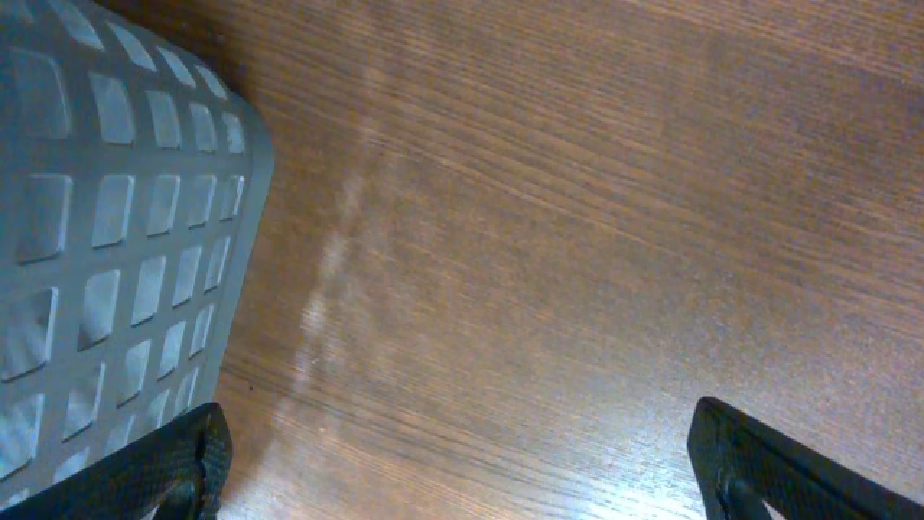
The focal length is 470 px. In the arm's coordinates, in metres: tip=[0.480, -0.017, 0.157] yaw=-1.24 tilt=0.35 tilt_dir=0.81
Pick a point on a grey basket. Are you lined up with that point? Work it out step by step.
Grey basket: at (136, 149)
Where the gripper would land: (511, 281)
Gap right in the image ≈ -0.116 m
Gap up in the image ≈ 0.061 m
Image right, in the arm's axes = (cos(yaw), sin(yaw)) = (cos(-1.24), sin(-1.24)) = (0.325, -0.946)
Image up, in the arm's axes = (-sin(yaw), cos(yaw)) = (0.946, 0.325)
Move = gap right · image right + gap up · image up = -0.116 · (0.325, -0.946) + 0.061 · (0.946, 0.325) = (0.020, 0.130) m
Target = tip + move = (0.480, -0.017) + (0.020, 0.130) = (0.500, 0.113) m
Length of the move = √(0.020² + 0.130²) = 0.132 m
Lined up (within 0.02 m)? 0.132 ≥ 0.02, so no
